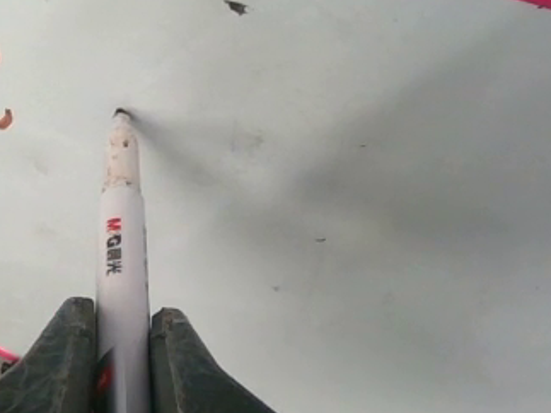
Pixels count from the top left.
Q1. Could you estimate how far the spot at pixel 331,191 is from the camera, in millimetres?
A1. The spot at pixel 331,191 has a depth from the camera of 175 mm.

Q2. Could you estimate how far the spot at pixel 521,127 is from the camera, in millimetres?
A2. The spot at pixel 521,127 has a depth from the camera of 145 mm.

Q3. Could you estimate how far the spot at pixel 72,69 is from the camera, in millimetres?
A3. The spot at pixel 72,69 has a depth from the camera of 176 mm.

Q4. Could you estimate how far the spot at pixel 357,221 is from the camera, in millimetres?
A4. The spot at pixel 357,221 has a depth from the camera of 179 mm.

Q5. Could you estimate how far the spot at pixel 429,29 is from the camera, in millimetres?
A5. The spot at pixel 429,29 has a depth from the camera of 136 mm.

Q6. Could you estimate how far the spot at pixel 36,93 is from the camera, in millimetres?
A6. The spot at pixel 36,93 has a depth from the camera of 187 mm.

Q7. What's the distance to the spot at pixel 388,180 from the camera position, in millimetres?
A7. The spot at pixel 388,180 sits 166 mm from the camera.

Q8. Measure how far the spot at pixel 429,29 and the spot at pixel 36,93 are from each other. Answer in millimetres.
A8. The spot at pixel 429,29 and the spot at pixel 36,93 sit about 102 mm from each other.

